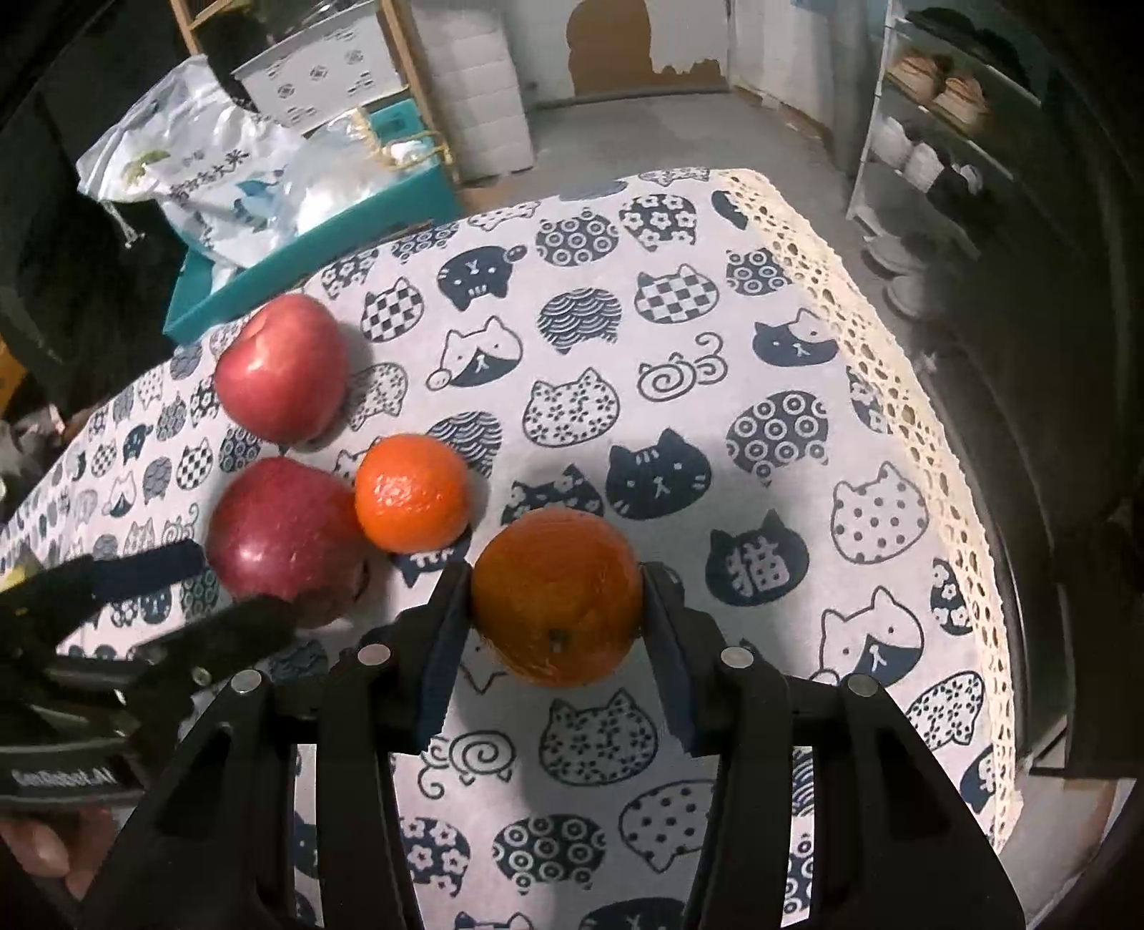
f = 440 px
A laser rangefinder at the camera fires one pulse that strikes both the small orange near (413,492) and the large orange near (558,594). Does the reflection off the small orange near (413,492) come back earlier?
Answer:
no
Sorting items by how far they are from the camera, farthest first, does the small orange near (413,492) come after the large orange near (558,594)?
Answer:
no
